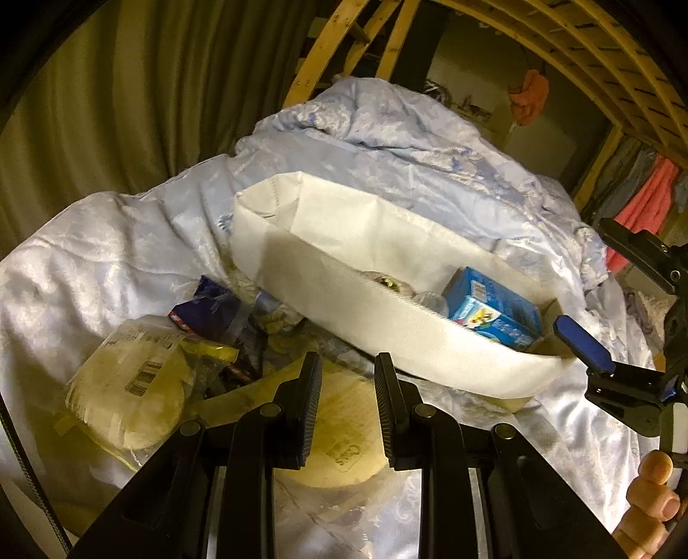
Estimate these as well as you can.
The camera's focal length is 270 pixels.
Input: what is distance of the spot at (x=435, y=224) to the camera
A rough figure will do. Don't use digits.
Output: Two hundred eighty-five millimetres.
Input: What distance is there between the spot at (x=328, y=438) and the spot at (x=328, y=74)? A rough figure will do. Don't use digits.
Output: Nine hundred fifty-two millimetres.
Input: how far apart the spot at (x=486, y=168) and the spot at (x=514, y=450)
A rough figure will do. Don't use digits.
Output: Six hundred thirty-nine millimetres.
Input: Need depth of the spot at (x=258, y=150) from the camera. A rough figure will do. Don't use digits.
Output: Four hundred twenty-five millimetres.
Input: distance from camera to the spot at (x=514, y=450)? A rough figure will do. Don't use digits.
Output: Fifty-four millimetres.
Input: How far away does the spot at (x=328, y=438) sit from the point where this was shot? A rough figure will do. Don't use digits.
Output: One hundred nineteen millimetres.
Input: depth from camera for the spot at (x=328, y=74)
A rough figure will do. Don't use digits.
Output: Six hundred forty-six millimetres.
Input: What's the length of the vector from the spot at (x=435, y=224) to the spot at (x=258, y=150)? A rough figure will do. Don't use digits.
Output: Three hundred fifty-eight millimetres.
